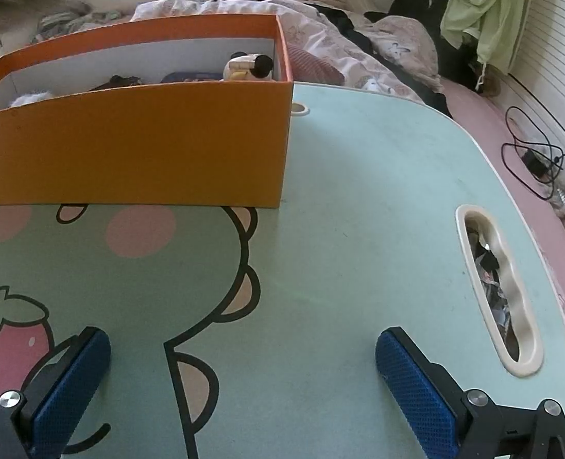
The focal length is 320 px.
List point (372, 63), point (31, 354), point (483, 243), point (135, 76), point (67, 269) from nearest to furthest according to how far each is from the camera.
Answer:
point (31, 354) < point (67, 269) < point (483, 243) < point (135, 76) < point (372, 63)

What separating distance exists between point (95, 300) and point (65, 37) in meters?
0.215

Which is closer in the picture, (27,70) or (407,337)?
(407,337)

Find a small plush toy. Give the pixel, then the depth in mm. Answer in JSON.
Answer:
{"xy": [251, 67], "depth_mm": 154}

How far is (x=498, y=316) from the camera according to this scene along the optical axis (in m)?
0.131

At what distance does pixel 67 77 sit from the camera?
194 millimetres

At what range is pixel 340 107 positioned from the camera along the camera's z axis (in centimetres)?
23.0

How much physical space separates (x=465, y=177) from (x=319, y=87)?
0.457 feet

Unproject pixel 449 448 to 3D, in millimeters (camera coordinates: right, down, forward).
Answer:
(44, 53, 57)

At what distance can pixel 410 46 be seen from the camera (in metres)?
0.659

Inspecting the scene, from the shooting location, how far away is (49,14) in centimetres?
91.8

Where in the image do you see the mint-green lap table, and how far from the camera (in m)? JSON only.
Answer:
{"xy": [346, 214], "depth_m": 0.158}

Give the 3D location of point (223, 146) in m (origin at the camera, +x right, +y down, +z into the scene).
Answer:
(-0.024, -0.034, 0.126)

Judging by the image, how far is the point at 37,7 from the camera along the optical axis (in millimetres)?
861

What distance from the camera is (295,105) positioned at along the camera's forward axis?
8.85 inches

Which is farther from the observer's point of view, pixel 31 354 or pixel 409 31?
pixel 409 31

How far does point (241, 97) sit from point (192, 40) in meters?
0.130

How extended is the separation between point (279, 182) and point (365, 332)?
74 mm

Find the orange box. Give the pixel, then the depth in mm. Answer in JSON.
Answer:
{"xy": [119, 147], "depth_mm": 121}

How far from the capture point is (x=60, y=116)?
0.340 ft
